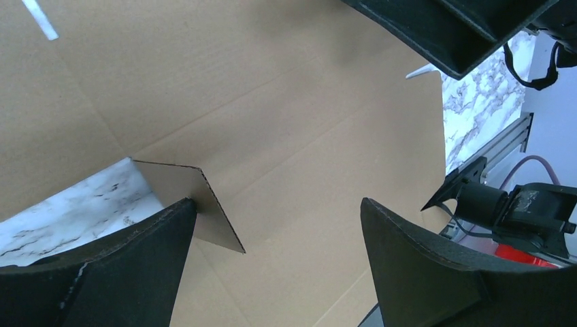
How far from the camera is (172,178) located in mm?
144

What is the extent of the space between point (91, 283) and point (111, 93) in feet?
0.35

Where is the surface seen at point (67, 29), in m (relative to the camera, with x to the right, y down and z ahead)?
(-0.098, -0.060, 0.128)

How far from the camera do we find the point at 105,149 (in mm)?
149

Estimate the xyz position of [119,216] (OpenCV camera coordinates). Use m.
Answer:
(-0.095, 0.027, 0.162)

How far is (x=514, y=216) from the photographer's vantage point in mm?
380

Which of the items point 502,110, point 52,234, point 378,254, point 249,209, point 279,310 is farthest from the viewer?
point 502,110

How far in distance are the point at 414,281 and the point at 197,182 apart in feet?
0.31

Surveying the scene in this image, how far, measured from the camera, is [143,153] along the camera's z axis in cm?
16.2

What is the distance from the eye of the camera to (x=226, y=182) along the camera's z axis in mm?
200

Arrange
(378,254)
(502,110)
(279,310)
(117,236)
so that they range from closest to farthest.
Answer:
(117,236) < (378,254) < (279,310) < (502,110)

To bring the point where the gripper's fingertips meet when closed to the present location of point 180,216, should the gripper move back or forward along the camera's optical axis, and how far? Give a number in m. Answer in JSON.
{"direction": "back", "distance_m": 0.022}

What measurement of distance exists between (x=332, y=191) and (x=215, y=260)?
12.0 centimetres

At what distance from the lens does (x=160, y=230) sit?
107 millimetres

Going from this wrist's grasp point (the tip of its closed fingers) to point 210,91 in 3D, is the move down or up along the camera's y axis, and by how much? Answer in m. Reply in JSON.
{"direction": "up", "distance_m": 0.064}

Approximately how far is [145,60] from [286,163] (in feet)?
0.39

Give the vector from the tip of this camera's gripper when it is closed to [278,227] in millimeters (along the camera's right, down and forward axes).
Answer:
(-3, 31, 93)

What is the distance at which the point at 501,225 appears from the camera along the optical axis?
1.297 ft

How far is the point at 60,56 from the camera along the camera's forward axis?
12.9cm

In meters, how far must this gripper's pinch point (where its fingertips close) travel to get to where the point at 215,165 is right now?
0.06

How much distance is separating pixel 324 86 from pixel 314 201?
9.8cm

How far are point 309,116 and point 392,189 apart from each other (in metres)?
0.17

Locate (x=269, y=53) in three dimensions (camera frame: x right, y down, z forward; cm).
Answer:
(-1.4, -7.5, 19.4)

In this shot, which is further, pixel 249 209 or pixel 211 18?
pixel 249 209

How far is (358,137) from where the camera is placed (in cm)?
27.7

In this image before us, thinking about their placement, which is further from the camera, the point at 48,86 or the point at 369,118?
the point at 369,118

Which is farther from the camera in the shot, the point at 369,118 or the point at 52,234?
the point at 369,118
